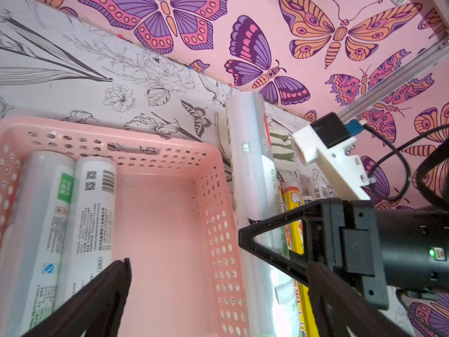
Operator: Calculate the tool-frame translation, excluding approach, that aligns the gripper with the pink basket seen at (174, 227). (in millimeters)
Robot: left 70 mm, then down 127 mm
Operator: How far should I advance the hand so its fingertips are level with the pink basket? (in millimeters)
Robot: 161 mm
